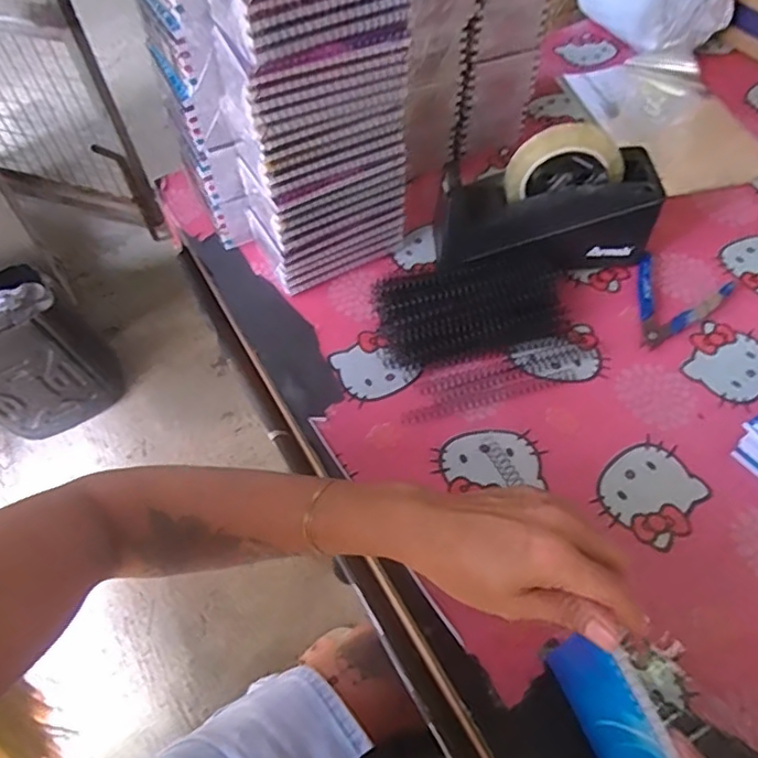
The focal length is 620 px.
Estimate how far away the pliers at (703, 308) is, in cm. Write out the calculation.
Edges: (636, 287), (735, 287)
Physical size parallel to the image plane ≈ 9.2 cm
Apparent size = 735 - 636 = 99 px
Distance = focal length × physical size / apparent size = 620 × 9.2 / 99 = 57.6 cm
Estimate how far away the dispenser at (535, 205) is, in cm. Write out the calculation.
Edges: (439, 199), (665, 199)
Physical size parallel to the image plane ≈ 21.4 cm
Apparent size = 665 - 439 = 226 px
Distance = focal length × physical size / apparent size = 620 × 21.4 / 226 = 58.7 cm
